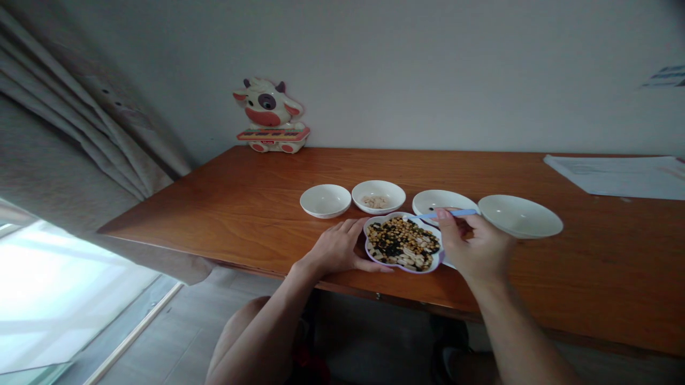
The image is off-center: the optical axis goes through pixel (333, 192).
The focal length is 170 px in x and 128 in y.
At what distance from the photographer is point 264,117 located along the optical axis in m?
0.602

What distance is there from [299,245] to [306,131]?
54.2 centimetres

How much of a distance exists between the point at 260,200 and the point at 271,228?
0.434 feet

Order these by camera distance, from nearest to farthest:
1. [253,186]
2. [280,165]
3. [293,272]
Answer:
[293,272], [253,186], [280,165]

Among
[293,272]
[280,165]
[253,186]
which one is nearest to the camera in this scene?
[293,272]

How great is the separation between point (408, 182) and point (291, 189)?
352 millimetres

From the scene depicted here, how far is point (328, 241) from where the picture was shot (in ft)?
0.994

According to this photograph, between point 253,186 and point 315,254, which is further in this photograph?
point 253,186

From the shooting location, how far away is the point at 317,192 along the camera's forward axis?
40.2cm

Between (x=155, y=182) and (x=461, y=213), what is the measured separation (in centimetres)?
84.0

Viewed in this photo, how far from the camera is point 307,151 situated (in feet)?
2.322

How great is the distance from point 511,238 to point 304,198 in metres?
0.343

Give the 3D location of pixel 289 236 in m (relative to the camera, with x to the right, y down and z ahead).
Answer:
(-0.101, 0.134, 0.378)

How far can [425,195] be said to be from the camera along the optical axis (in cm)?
36.0

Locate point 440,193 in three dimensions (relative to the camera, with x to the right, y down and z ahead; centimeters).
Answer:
(22.9, 0.5, 35.5)

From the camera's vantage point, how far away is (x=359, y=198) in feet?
1.348

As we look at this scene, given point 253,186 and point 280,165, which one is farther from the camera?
point 280,165

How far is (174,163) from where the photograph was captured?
0.587 meters

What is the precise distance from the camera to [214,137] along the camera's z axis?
30.87 inches

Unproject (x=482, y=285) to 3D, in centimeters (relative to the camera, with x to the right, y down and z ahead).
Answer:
(18.0, 14.9, 19.9)

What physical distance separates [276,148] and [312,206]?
0.461 m

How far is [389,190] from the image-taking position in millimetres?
402
